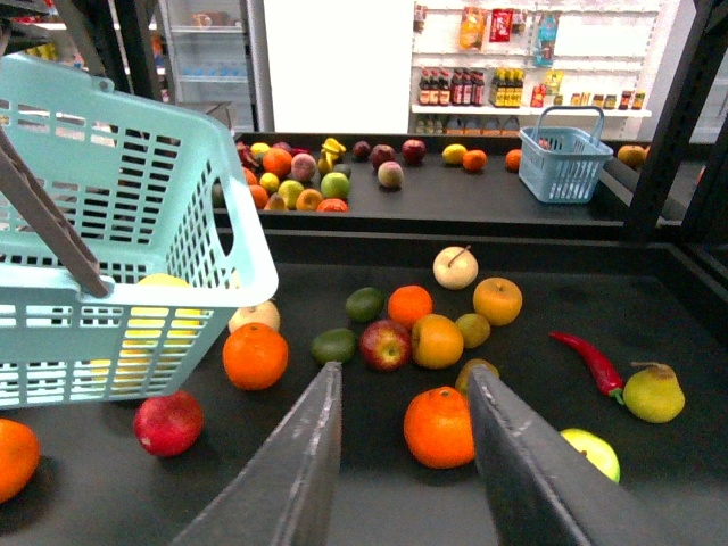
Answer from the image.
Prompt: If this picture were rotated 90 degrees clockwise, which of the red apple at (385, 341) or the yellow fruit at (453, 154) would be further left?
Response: the red apple

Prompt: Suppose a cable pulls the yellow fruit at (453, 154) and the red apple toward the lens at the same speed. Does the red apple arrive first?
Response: yes

